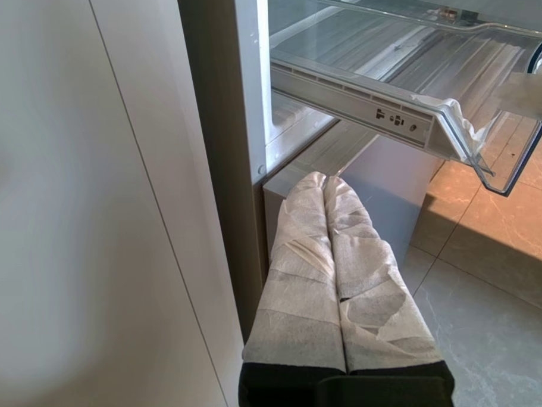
Given the spot at (471, 267) and the spot at (8, 297), the farther one from the lens is the spot at (471, 267).
The real-world distance between the spot at (489, 151) and the spot at (144, 59) is approximately 12 in.
From the camera's viewpoint, the farther of the spot at (2, 260) and the spot at (489, 151) is the spot at (489, 151).
Relative to the spot at (144, 59), the spot at (449, 282) is further back by 39 in.
By my estimate, the spot at (502, 287) is 48 in from the camera.
The distance of the spot at (2, 260) from the spot at (8, 297) is about 1 in.
The Euclidean distance from the spot at (449, 282) to the spot at (502, 287) measures 7 in.
